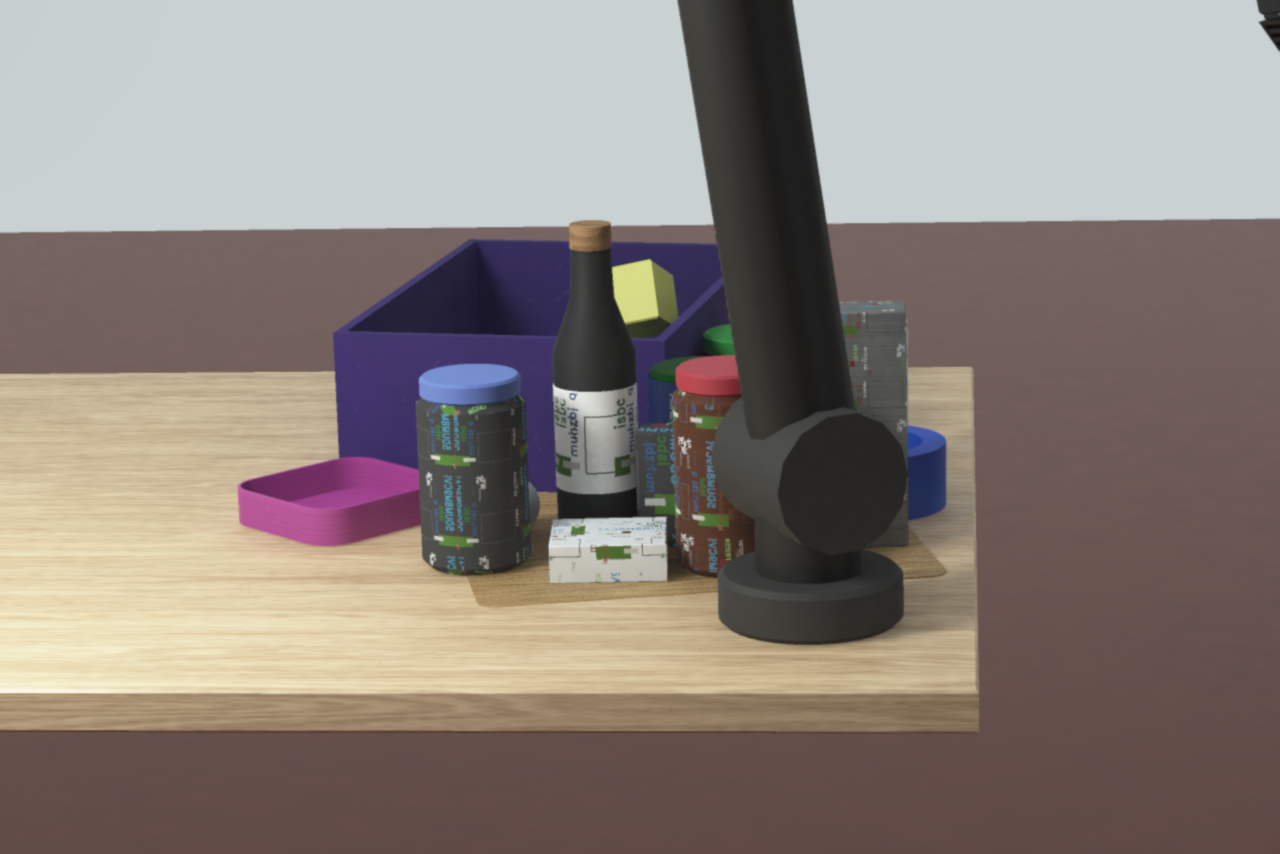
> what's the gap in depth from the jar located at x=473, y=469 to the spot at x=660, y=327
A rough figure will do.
0.4m
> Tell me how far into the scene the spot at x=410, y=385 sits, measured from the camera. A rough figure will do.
2.8m
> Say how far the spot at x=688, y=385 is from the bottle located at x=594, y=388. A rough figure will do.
0.1m
